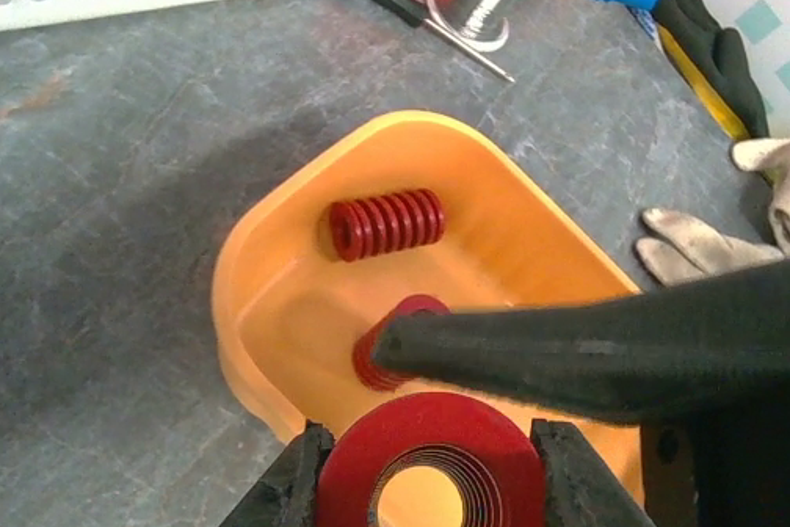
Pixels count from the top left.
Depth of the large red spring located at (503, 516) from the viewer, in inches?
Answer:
That's 3.2 inches.
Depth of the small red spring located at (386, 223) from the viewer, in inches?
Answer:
That's 11.6 inches.
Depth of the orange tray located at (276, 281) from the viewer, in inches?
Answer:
That's 11.2 inches.
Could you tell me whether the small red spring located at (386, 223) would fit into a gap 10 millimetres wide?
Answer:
Nope.
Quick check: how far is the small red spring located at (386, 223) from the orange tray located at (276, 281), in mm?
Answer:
Just about 58 millimetres.
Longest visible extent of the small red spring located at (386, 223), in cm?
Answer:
5.7 centimetres.
